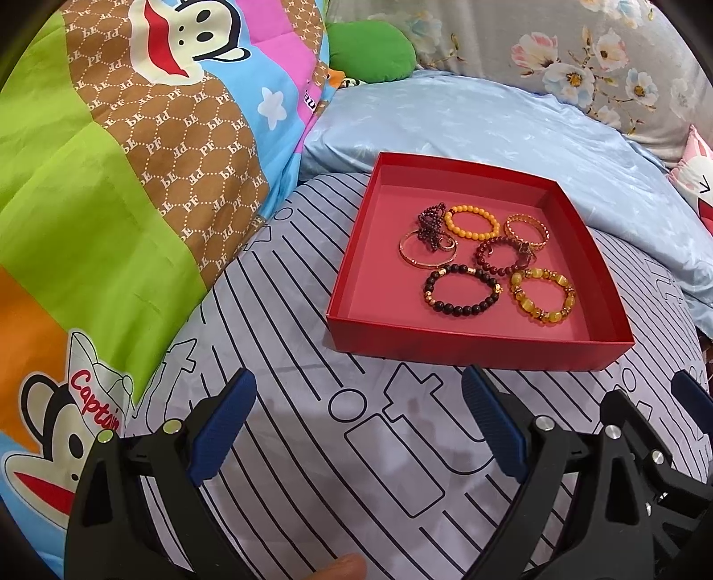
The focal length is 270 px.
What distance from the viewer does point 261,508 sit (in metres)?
0.130

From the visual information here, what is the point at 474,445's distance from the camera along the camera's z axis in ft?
0.491

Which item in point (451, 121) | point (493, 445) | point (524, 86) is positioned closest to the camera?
point (493, 445)

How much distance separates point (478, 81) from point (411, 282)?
958 mm

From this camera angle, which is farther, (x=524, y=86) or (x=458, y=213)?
(x=524, y=86)

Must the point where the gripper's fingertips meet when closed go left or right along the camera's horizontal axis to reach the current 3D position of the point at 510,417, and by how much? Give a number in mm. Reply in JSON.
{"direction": "right", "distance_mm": 49}

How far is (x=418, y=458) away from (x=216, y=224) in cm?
26.9

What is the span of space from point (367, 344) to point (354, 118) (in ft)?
1.378

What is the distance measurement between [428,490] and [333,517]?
6.3 cm

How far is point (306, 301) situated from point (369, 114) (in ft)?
1.285

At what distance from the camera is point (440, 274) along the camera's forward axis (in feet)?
0.775

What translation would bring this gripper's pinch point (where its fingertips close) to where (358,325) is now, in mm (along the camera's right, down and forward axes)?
(2, -14, 31)

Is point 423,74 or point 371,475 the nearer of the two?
point 371,475

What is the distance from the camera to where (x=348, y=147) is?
0.358m

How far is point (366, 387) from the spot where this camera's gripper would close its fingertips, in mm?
64

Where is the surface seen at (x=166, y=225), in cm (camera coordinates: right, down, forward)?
(-17.9, -6.1, 20.9)

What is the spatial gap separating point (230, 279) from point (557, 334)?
0.312 m

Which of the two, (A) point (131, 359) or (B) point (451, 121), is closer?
(A) point (131, 359)

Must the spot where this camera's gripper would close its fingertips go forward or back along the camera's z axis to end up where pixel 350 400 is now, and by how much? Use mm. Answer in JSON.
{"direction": "forward", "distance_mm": 48}

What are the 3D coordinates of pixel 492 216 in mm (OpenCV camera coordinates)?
(158, -85, 282)

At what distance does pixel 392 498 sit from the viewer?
13.5cm

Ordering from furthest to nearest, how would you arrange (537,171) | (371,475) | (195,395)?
(537,171), (195,395), (371,475)

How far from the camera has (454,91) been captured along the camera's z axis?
61.0 cm

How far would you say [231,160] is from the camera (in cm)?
24.6

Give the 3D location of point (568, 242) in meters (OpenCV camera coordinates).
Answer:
(0.242, -0.055, 0.239)

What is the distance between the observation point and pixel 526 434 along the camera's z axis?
63 millimetres

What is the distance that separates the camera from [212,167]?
9.19 inches
